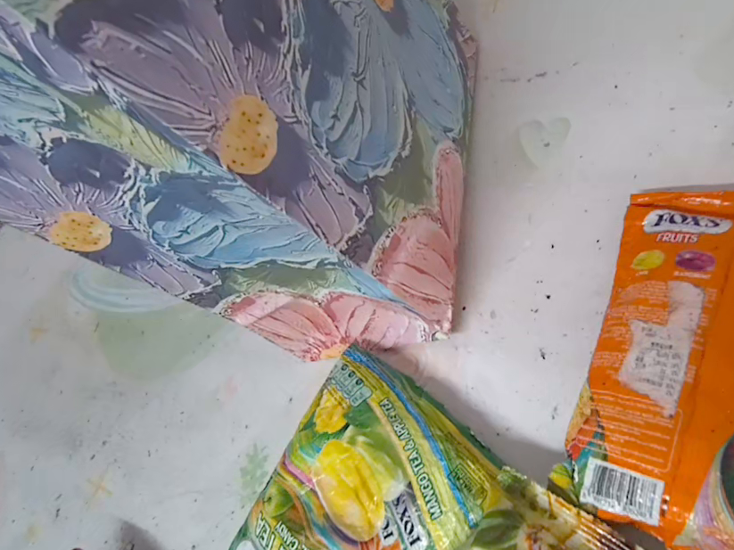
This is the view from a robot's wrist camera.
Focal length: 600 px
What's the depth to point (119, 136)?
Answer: Point (119, 136) sits about 0.219 metres away.
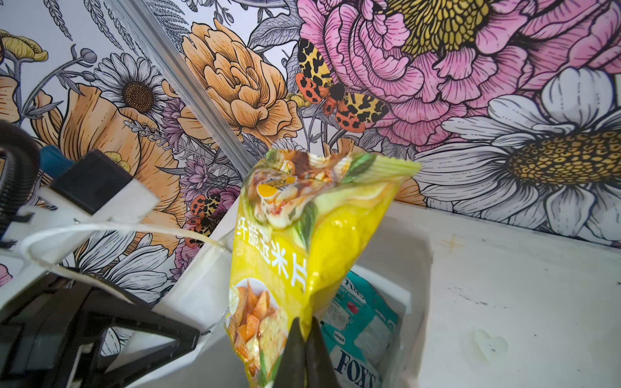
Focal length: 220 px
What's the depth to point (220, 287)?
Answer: Point (220, 287) sits about 0.200 metres away.
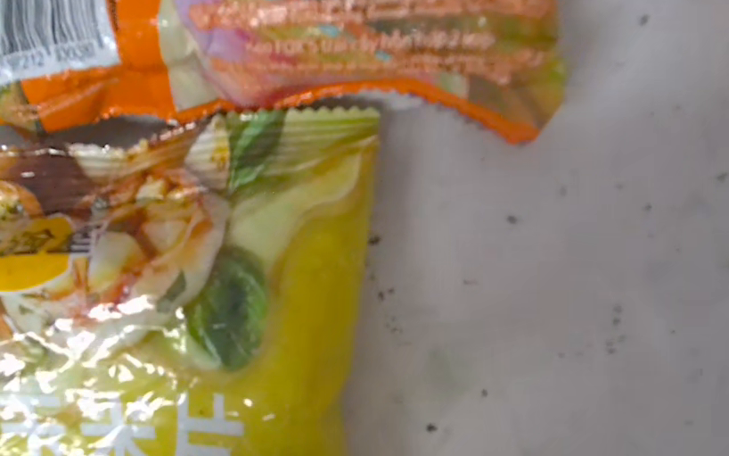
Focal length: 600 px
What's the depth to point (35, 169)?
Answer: Point (35, 169) sits about 0.122 metres away.
